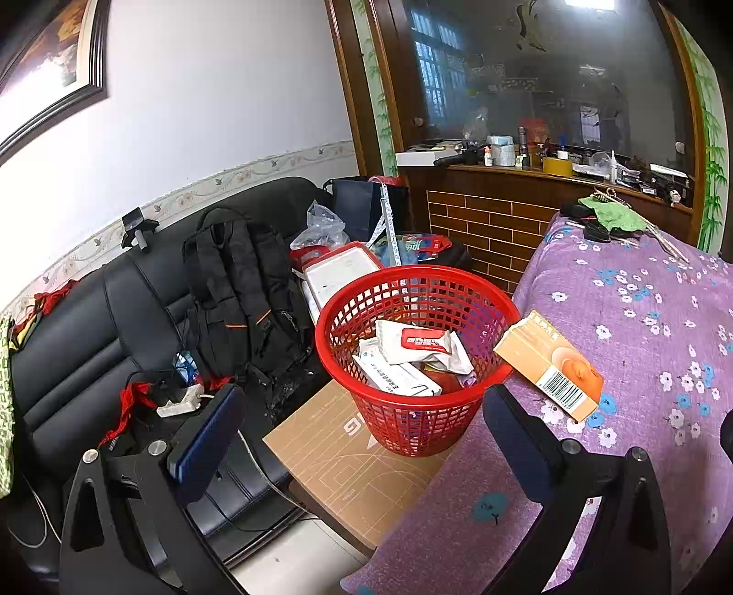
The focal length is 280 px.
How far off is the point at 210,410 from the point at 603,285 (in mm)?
481

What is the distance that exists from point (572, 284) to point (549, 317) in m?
0.099

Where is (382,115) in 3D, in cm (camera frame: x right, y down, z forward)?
(9.1, -94.2, 116.9)

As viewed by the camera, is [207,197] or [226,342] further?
[207,197]

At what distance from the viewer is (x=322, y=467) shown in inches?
12.97

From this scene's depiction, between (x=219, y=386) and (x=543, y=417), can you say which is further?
(x=219, y=386)

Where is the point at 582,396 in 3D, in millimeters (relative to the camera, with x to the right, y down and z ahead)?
(169, 71, 161)

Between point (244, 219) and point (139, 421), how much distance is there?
725 millimetres

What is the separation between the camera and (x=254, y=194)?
105.5cm

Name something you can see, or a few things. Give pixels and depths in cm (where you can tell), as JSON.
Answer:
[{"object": "orange carton", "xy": [548, 364], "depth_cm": 18.2}, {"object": "black backpack", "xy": [243, 293], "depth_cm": 70.7}, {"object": "red mesh basket", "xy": [422, 412]}, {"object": "black sofa", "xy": [92, 330]}, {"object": "flat cardboard box", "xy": [348, 462], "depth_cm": 33.1}]

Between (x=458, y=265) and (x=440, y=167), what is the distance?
15.84 inches

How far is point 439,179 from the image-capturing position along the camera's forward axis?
1.028 metres

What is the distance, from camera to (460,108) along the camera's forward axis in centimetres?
94.9

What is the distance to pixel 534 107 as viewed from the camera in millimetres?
712

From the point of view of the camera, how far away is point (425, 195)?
112.6 centimetres

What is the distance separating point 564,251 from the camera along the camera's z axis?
406mm

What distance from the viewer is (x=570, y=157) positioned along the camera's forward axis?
2.256 feet

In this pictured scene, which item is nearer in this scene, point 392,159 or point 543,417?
point 543,417
